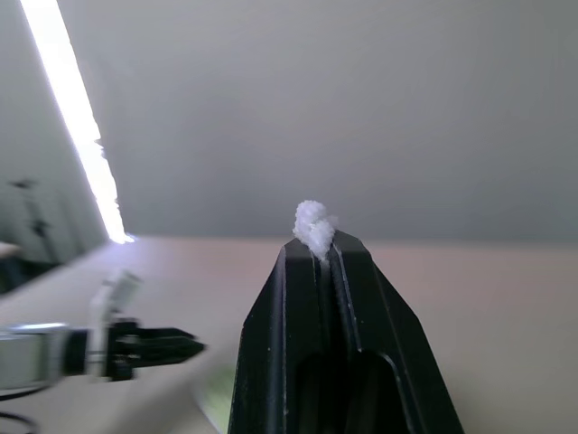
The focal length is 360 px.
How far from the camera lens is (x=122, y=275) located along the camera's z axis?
42.6 centimetres

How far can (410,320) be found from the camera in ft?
0.21

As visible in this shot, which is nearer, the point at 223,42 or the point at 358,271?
the point at 358,271

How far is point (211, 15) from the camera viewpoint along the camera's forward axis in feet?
2.54

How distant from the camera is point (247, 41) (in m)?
0.78

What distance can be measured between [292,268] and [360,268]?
0.045ft

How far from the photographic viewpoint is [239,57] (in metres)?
0.80

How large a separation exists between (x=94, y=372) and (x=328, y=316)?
0.36 meters

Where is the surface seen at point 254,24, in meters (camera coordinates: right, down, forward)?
(-0.063, -0.413, 0.763)

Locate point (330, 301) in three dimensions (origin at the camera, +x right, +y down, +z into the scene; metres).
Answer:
(0.010, 0.017, 0.074)

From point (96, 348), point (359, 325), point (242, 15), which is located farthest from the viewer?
point (242, 15)

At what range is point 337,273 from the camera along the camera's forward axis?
7.3 centimetres

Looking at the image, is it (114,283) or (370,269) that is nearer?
(370,269)

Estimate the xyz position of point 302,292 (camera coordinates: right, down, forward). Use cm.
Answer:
(0.3, 1.4, 6.7)

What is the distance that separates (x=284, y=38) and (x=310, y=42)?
2.25 inches

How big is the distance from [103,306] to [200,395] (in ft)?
0.48

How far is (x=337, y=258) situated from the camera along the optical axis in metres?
0.08

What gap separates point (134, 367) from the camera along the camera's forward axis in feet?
1.16

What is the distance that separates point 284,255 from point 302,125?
0.77 meters

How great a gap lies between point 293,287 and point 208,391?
1.301 feet

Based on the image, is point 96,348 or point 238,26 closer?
point 96,348

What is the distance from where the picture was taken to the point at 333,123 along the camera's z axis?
799 mm

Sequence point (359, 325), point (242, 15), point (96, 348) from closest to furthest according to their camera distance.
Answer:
point (359, 325)
point (96, 348)
point (242, 15)
